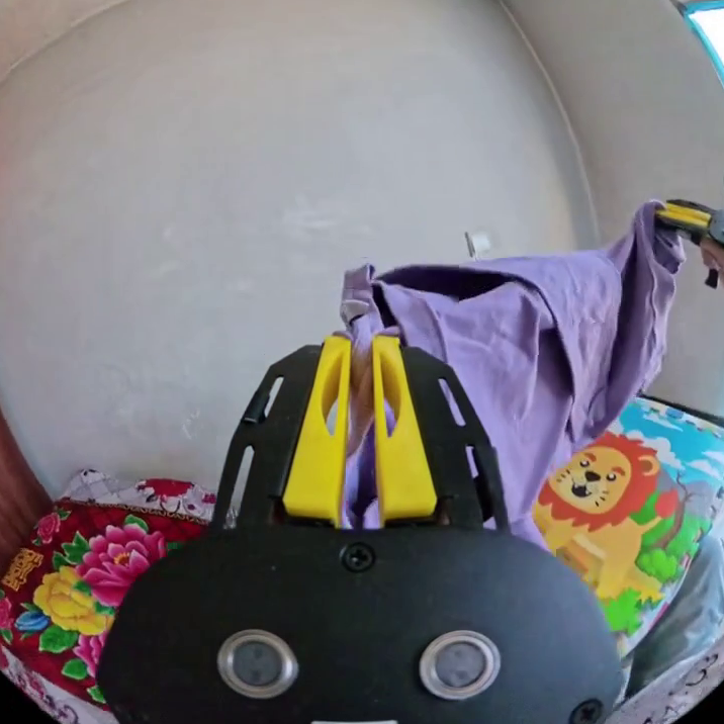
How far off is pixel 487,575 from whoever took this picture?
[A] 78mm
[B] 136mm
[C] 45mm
[C]
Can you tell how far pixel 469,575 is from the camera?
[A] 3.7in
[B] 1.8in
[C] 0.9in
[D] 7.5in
[B]
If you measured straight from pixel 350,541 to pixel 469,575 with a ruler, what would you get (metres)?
0.025m
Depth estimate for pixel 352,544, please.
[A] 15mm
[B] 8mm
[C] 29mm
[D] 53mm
[D]
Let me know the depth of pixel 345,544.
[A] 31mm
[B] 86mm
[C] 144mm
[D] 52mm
[D]
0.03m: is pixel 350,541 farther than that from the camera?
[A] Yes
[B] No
[A]
